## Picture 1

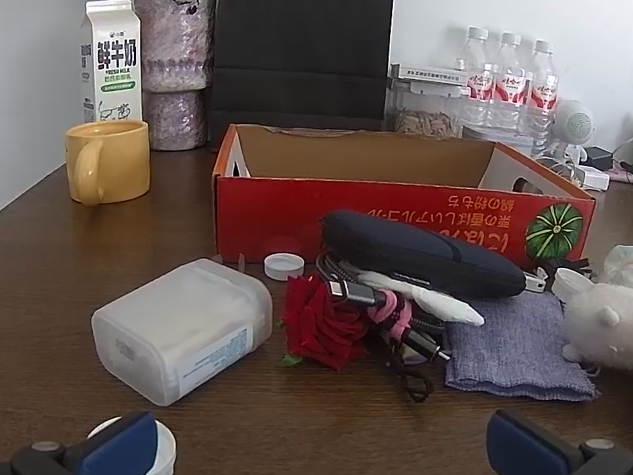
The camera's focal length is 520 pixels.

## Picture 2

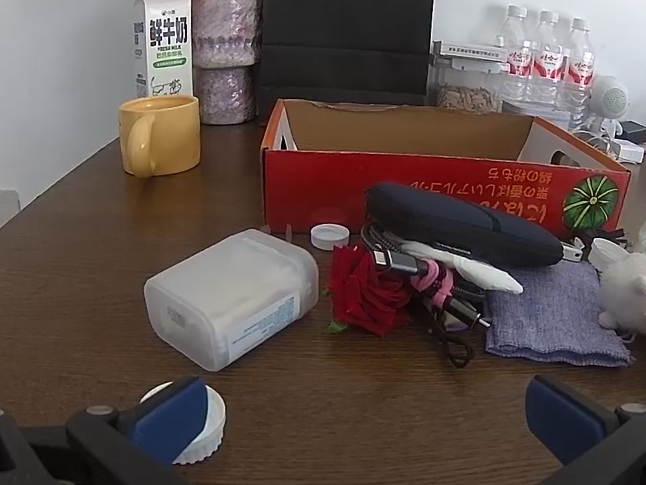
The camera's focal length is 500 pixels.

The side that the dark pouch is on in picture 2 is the right.
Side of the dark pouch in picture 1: right.
